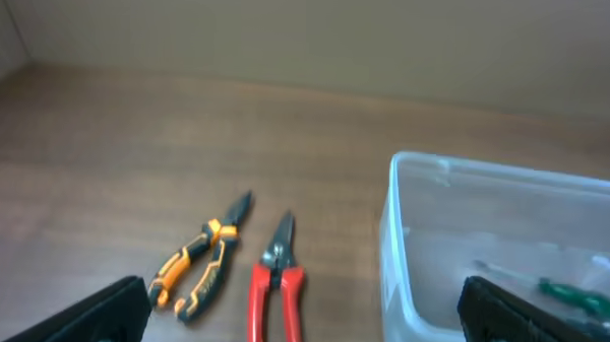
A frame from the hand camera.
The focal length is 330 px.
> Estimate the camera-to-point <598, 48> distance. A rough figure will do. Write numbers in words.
Fifty-three centimetres
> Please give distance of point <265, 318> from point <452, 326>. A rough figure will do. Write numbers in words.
Seventeen centimetres
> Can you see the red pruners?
Yes
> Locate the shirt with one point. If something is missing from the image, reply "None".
None
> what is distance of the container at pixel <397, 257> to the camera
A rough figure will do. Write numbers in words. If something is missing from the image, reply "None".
Twenty-four centimetres
